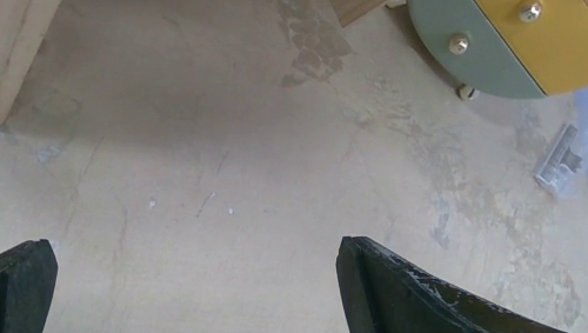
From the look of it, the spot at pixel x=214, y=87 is 17.4in from the camera.
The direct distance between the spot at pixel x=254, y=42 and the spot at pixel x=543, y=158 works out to 19.3in.
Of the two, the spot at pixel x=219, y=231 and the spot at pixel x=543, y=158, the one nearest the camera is the spot at pixel x=219, y=231.
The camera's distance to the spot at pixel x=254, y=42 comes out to 19.0in.
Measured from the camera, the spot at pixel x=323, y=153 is 19.9in away.
